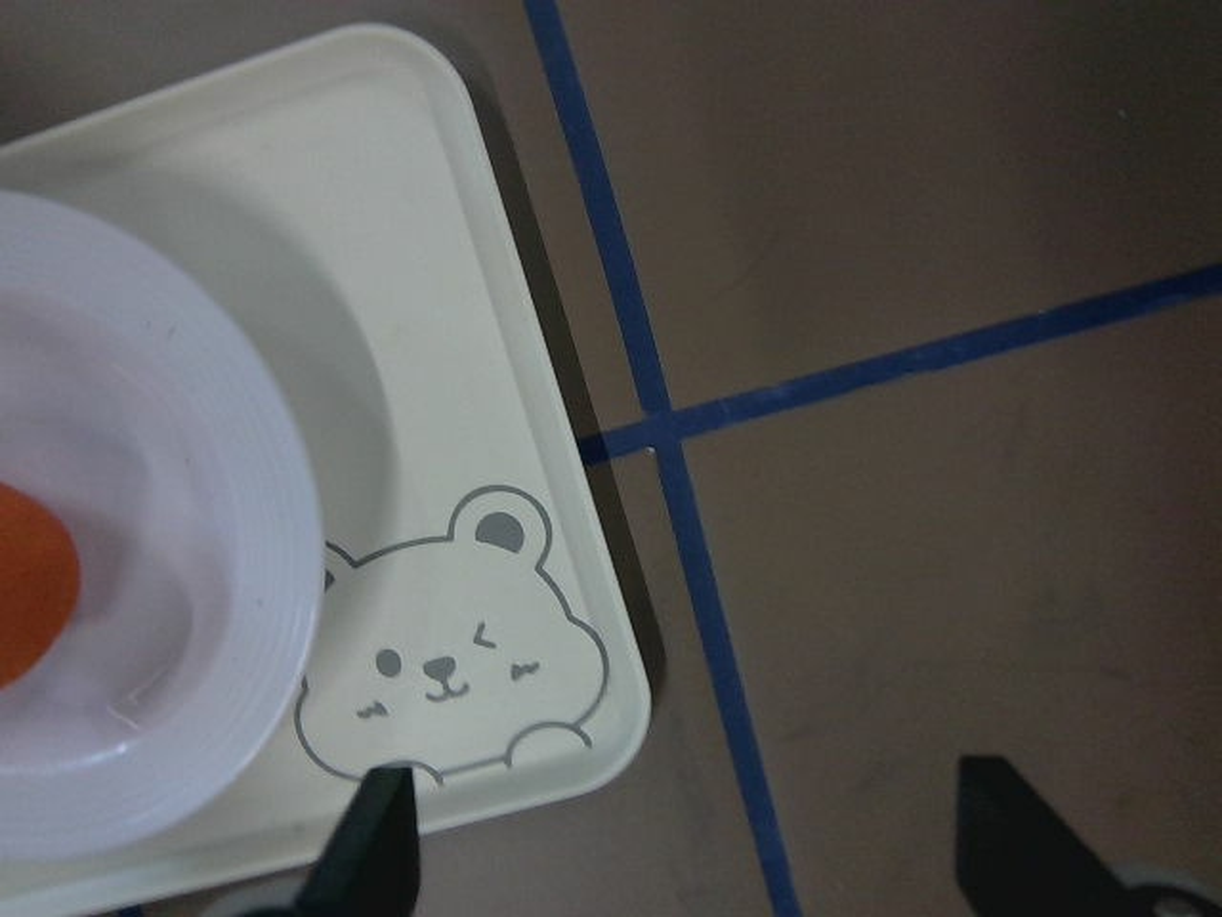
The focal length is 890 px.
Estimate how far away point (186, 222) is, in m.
0.30
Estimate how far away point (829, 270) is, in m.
0.29
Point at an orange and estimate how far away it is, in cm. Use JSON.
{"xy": [29, 583], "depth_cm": 28.8}
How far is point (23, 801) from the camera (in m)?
0.33
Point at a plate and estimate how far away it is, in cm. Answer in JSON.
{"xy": [170, 556], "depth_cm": 31.2}
